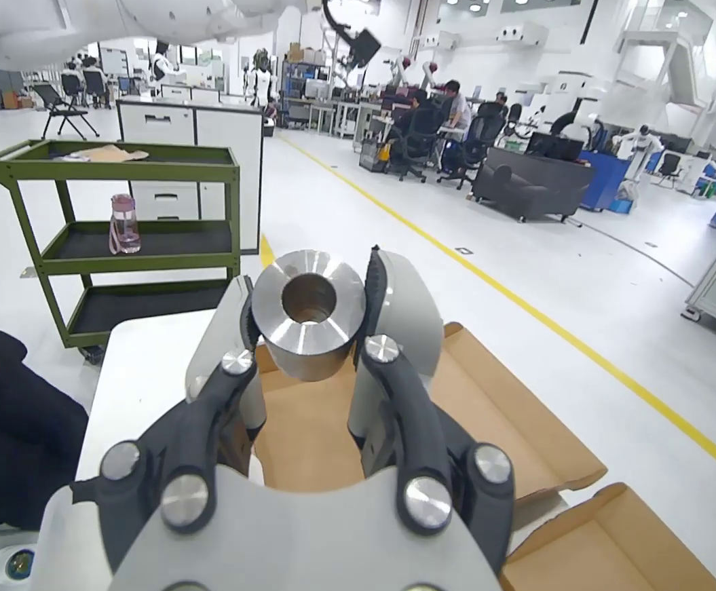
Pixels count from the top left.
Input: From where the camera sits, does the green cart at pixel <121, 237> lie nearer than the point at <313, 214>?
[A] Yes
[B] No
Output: [A] Yes
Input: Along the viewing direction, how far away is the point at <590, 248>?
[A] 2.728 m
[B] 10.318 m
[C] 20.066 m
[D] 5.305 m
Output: [A] 2.728 m
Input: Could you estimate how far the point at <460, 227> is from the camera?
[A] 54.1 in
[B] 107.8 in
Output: [B] 107.8 in
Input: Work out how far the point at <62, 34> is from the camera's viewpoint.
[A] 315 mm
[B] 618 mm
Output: [A] 315 mm
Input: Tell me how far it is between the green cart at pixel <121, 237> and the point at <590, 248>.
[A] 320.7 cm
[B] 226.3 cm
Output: [A] 320.7 cm
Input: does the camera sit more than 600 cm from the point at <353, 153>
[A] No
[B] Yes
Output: [A] No
